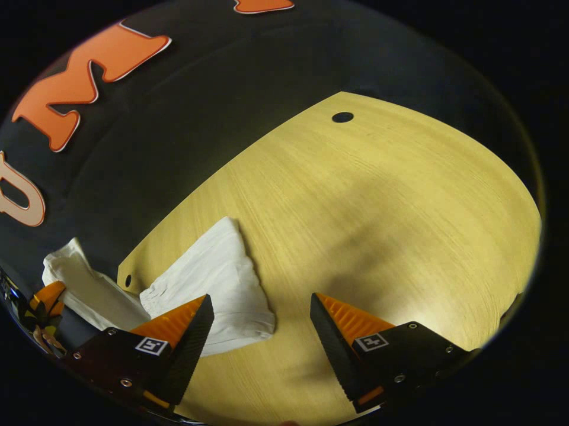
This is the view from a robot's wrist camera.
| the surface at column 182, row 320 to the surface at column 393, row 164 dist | 13.6 inches |
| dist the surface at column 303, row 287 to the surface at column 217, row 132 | 17.3 inches |
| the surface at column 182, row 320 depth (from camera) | 3.5 inches |
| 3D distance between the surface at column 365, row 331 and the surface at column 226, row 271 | 8.4 inches |
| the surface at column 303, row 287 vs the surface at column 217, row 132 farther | The surface at column 217, row 132 |
